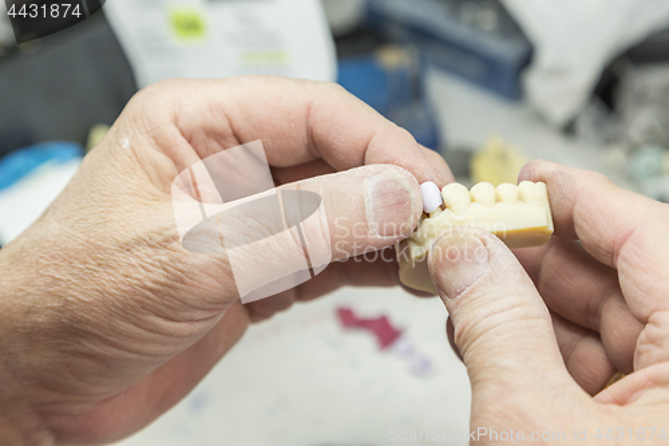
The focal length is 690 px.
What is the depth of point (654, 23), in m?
0.383
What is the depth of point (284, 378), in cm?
30.5
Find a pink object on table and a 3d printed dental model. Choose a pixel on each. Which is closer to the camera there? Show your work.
Pink object on table: at (371, 326), depth: about 31.8 cm
3d printed dental model: at (478, 212), depth: about 20.6 cm
Comparison: 20.6 < 31.8
Answer: 3d printed dental model
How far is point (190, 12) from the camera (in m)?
0.364
